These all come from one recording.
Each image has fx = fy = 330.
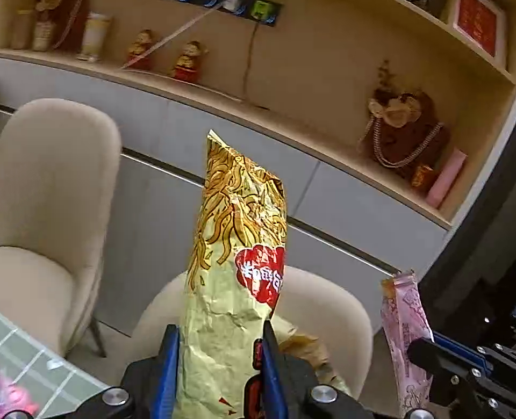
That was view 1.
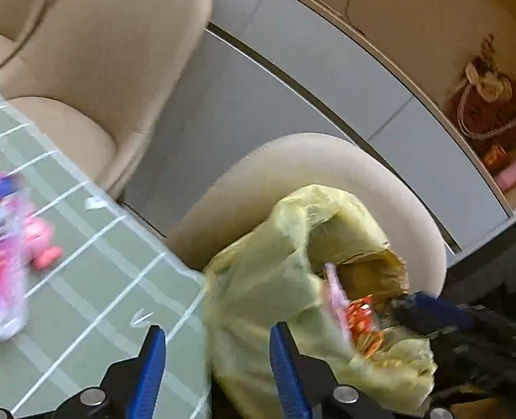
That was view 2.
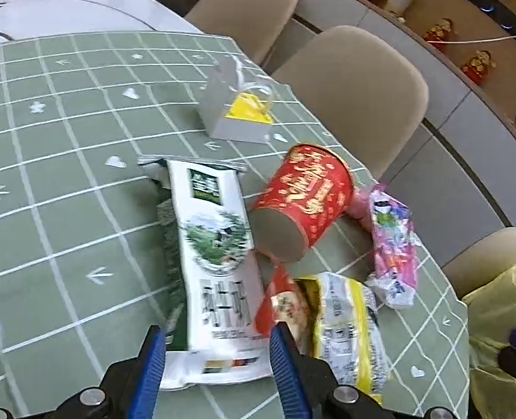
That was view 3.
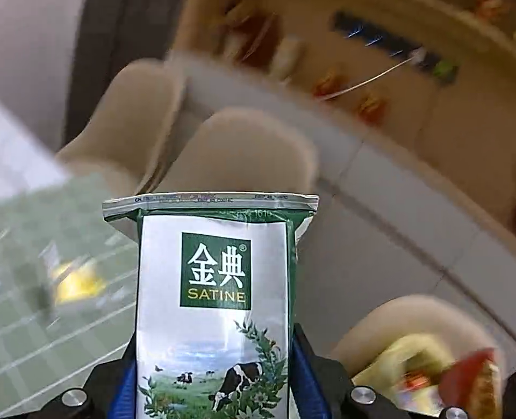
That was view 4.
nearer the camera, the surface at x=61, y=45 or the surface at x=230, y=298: surface at x=230, y=298
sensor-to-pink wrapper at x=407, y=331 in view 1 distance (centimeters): 18
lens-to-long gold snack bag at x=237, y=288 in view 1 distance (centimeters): 11
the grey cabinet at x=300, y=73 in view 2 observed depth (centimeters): 77
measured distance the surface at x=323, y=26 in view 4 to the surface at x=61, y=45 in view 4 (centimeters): 145
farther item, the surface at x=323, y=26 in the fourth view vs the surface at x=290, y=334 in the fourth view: surface at x=323, y=26 in the fourth view
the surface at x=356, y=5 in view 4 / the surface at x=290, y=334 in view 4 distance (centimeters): 132
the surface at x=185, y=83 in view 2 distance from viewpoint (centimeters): 88
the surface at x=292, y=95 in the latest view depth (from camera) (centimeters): 101
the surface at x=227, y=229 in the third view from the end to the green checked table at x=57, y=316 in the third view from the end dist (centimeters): 18
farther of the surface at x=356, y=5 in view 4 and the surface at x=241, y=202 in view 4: surface at x=356, y=5 in view 4
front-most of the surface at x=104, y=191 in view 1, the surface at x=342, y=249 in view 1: surface at x=104, y=191 in view 1
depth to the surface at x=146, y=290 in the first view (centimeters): 108
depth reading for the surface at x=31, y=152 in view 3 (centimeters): 22
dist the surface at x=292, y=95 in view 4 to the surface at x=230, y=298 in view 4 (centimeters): 99
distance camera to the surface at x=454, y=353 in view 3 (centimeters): 29
